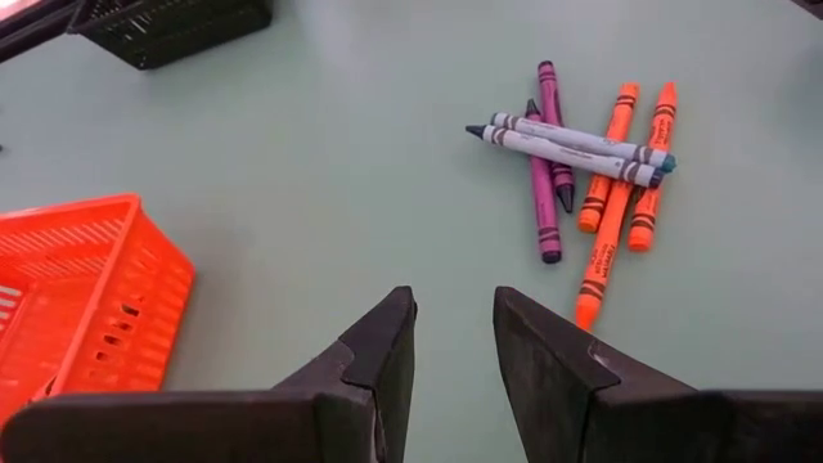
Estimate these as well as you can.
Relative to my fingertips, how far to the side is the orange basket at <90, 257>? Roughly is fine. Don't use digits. eight inches to the left
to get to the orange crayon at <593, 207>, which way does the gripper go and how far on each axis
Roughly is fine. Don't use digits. three inches to the right, zero inches up, three inches forward
